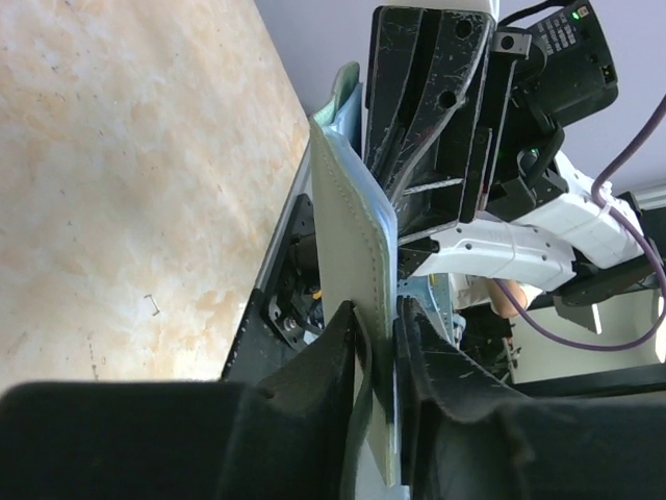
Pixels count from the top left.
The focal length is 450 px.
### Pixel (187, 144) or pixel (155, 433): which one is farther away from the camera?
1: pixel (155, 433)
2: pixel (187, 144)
2: pixel (187, 144)

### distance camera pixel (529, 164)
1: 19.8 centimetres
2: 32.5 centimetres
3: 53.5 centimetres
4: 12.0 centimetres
2: 32.5 centimetres

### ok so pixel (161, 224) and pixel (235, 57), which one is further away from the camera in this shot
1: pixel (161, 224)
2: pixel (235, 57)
2: pixel (235, 57)

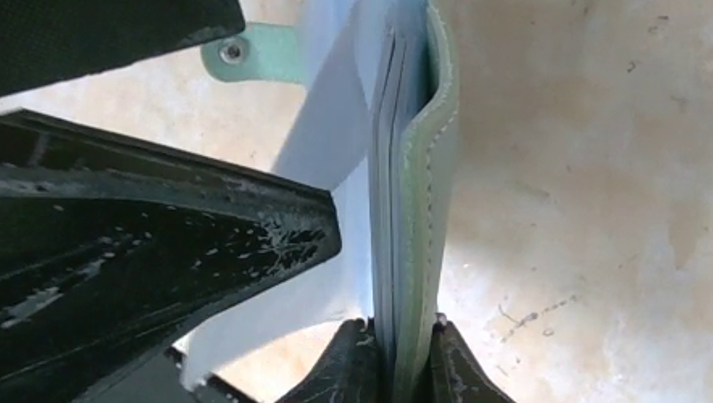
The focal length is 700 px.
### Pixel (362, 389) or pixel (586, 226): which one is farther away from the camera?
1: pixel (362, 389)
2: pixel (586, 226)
2: pixel (586, 226)

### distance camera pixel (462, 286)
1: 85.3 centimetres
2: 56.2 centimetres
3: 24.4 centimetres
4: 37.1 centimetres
3: 24.4 centimetres

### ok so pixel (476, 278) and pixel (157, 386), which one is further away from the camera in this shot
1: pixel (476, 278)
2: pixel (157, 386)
2: pixel (157, 386)

